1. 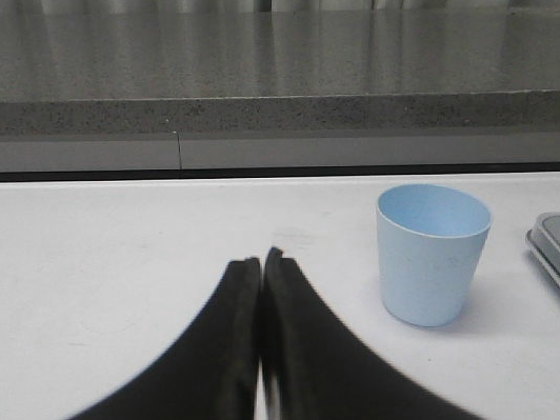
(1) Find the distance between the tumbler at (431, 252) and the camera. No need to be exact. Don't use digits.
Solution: Three hundred forty millimetres.
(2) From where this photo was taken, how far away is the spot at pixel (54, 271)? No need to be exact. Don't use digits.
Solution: Four hundred thirty-six millimetres.
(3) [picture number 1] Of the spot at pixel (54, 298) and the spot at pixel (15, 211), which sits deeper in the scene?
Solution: The spot at pixel (15, 211).
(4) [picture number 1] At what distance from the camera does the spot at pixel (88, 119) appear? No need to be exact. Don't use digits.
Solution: Five hundred forty-six millimetres.
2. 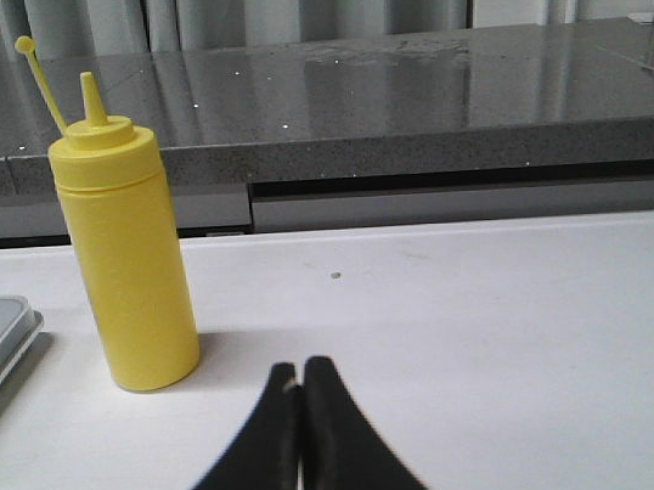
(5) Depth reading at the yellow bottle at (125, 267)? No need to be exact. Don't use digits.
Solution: Three hundred forty-eight millimetres.
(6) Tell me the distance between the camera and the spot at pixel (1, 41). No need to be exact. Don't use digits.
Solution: One thousand one hundred eighteen millimetres.
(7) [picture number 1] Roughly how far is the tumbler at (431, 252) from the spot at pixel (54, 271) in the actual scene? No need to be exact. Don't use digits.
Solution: Three hundred four millimetres.
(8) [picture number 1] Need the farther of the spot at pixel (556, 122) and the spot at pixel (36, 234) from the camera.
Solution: The spot at pixel (556, 122).
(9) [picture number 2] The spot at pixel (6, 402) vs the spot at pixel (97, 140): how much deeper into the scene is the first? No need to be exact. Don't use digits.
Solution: Sixty-seven millimetres.
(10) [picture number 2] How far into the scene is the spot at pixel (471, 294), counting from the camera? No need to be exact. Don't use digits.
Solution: Four hundred eighty millimetres.
